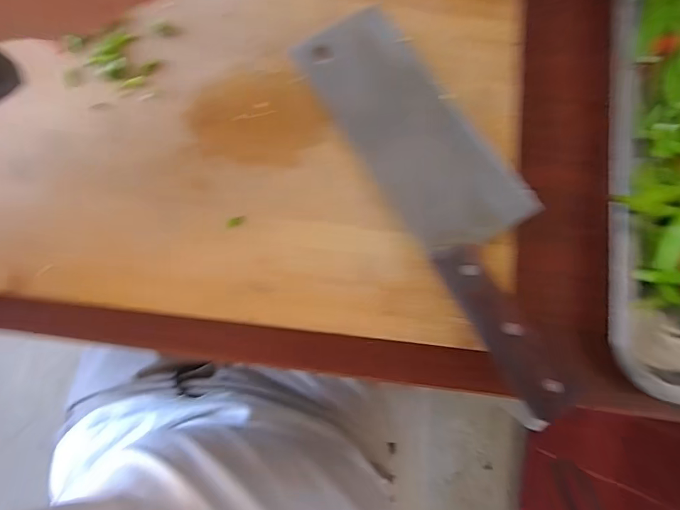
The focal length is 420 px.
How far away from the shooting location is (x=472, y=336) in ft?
0.960

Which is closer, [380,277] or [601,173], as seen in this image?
[380,277]

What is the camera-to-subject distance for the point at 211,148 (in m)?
0.283

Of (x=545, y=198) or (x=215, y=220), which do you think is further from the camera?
(x=545, y=198)

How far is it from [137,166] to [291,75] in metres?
0.128

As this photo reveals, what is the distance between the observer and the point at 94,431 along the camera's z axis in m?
0.423

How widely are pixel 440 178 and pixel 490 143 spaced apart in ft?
0.140

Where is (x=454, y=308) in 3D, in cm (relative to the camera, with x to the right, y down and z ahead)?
(7.4, 3.4, 29.3)

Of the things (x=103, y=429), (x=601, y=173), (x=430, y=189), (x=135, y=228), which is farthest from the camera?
(x=103, y=429)

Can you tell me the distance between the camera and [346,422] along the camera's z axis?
505mm

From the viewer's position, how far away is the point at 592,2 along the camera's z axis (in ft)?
1.173

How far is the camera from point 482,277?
28.3cm

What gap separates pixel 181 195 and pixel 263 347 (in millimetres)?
121

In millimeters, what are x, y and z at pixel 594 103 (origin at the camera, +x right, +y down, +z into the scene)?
(191, -116, 341)

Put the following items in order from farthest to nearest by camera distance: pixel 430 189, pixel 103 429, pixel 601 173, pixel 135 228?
1. pixel 103 429
2. pixel 601 173
3. pixel 430 189
4. pixel 135 228

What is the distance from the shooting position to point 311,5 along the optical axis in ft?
1.035

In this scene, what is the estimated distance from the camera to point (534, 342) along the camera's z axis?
274 millimetres

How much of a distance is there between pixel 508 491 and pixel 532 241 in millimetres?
969

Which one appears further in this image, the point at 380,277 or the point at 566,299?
the point at 566,299

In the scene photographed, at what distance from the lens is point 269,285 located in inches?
10.93

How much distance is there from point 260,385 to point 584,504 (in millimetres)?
929

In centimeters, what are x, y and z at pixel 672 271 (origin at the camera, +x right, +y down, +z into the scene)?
(22.6, 1.0, 32.2)

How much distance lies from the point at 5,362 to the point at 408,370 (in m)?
1.114
